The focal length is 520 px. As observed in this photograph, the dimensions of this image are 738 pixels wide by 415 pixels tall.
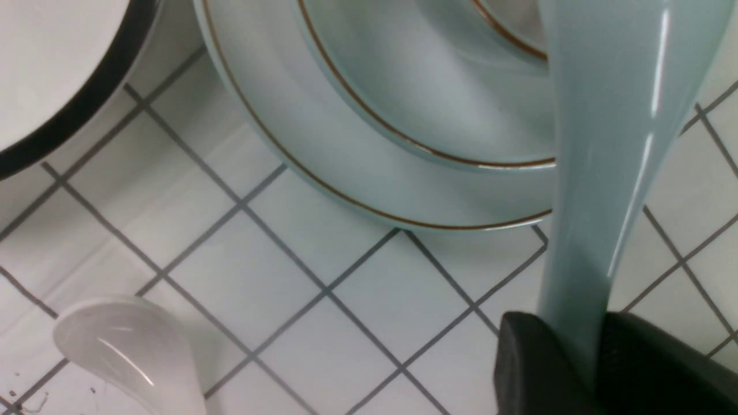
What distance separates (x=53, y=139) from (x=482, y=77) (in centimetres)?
13.4

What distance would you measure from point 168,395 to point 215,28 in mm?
133

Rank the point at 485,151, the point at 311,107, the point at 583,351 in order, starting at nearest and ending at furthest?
the point at 583,351 < the point at 485,151 < the point at 311,107

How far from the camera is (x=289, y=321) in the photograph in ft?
0.676

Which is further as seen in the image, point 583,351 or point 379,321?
point 379,321

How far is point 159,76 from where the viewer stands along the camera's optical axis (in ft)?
0.589

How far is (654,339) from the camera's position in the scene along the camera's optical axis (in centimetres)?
9.8

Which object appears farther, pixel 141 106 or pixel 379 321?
pixel 379 321

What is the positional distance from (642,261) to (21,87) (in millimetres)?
242

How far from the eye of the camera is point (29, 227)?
0.605ft

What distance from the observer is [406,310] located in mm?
212

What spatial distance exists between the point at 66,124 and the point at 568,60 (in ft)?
0.466

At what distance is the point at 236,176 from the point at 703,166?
18.8cm

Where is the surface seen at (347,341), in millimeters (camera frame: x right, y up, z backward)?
(-13, -50, -211)

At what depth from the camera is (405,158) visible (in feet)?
0.608

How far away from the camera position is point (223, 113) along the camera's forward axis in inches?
7.29

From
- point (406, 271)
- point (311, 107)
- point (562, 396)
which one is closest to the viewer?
point (562, 396)

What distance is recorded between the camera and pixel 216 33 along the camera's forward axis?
0.529 feet

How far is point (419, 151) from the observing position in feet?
0.482

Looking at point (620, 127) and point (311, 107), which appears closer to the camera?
point (620, 127)

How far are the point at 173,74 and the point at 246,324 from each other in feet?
0.314

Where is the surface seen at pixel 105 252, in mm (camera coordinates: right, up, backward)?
(-99, -13, -190)

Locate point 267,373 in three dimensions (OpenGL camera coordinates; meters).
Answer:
(-0.045, -0.062, -0.210)
